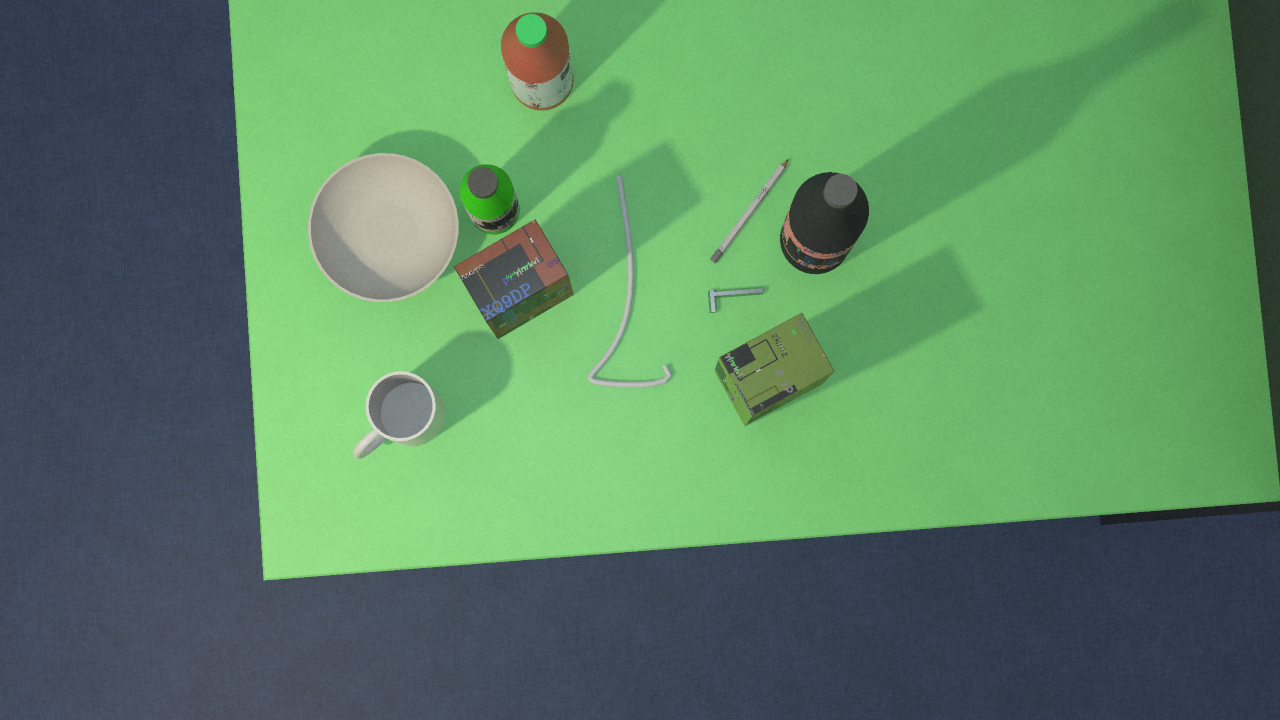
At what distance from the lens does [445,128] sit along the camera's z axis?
227.0 cm

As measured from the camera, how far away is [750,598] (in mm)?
3111

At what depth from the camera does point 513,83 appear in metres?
2.19

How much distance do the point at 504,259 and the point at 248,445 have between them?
1155 millimetres

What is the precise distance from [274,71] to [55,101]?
1034 mm

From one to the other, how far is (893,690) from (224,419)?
1067mm

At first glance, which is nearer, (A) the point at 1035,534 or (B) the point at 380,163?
(B) the point at 380,163

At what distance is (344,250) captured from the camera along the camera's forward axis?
224.8 cm

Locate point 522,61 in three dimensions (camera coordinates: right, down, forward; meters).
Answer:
(-0.117, -0.297, 2.102)

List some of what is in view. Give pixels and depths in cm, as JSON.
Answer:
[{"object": "bottle", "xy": [537, 60], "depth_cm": 209.8}, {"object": "mug", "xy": [401, 412], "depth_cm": 223.7}]

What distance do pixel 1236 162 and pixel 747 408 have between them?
619mm

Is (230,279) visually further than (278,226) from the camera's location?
Yes

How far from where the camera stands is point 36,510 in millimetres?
3127

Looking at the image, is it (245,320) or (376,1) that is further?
(245,320)

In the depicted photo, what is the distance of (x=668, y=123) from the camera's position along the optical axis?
2.27m

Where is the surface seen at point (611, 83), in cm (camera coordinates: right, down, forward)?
(-3.1, -29.8, 227.4)

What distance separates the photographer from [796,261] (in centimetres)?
221.3

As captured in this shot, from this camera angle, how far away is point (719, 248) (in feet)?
7.38
